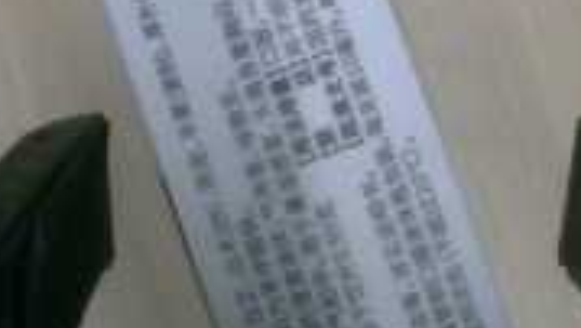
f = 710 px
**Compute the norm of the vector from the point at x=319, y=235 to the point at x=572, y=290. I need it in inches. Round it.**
Approximately 4 in

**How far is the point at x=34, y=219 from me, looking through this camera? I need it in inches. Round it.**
Approximately 3 in

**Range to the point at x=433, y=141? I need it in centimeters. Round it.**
Approximately 7 cm

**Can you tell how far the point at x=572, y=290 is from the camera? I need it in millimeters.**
Approximately 162 mm

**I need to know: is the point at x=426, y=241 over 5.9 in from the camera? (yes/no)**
No

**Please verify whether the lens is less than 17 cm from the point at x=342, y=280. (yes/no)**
Yes

